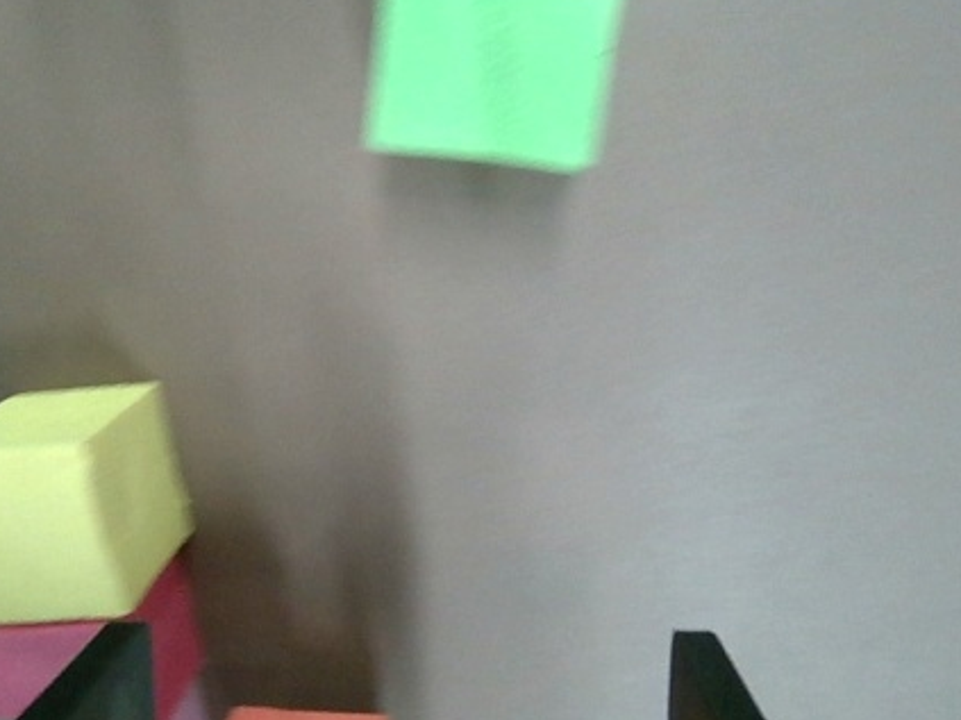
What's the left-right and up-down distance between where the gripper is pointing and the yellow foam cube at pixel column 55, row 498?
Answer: 120 mm left and 3 mm up, roughly.
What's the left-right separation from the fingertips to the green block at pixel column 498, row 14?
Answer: Around 18 mm right.
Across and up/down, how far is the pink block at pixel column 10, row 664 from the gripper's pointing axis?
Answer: You'd move 145 mm left and 57 mm down.
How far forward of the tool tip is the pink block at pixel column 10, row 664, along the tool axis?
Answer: 126 mm in the pointing direction.
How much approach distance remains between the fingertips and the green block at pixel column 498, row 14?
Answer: Something like 75 mm.
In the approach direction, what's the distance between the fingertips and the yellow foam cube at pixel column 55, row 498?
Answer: Looks like 113 mm.
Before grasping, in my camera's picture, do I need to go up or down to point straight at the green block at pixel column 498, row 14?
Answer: Go up.
